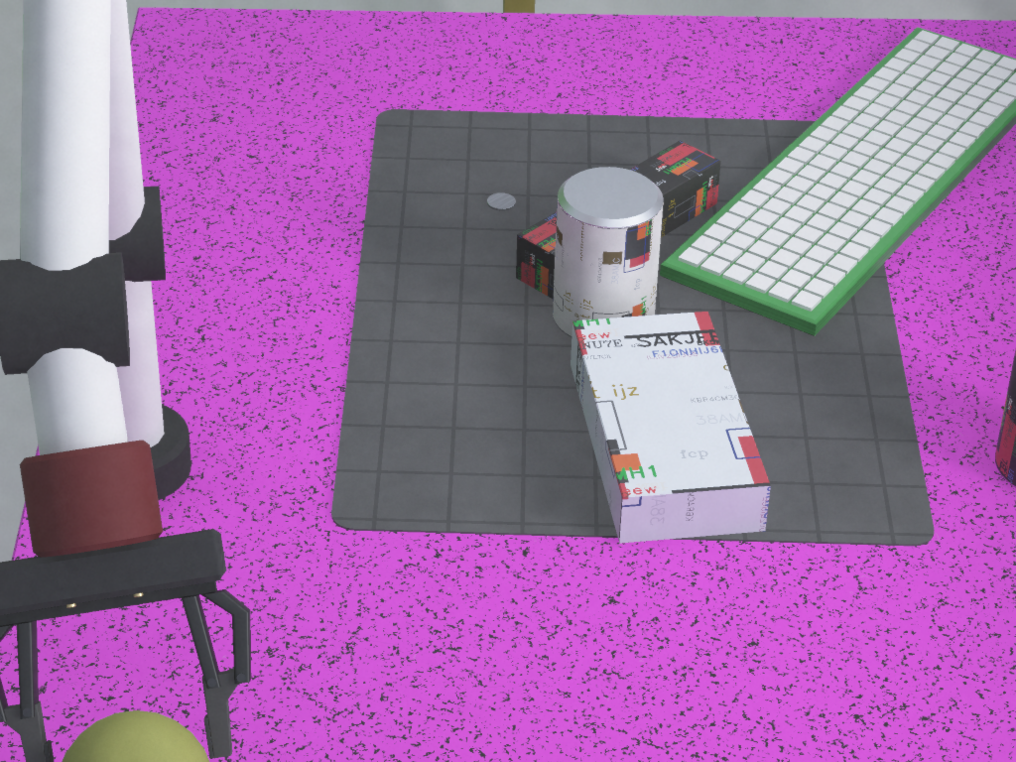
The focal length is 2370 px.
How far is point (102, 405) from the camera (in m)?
1.20
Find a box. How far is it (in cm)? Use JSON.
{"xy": [668, 428], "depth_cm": 156.2}
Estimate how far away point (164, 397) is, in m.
1.64
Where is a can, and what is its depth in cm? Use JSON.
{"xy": [606, 246], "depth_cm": 163.9}
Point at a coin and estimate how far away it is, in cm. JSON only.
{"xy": [501, 201], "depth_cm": 183.7}
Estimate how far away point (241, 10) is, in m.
2.07
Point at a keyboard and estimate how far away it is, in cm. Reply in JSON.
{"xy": [853, 184], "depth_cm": 184.1}
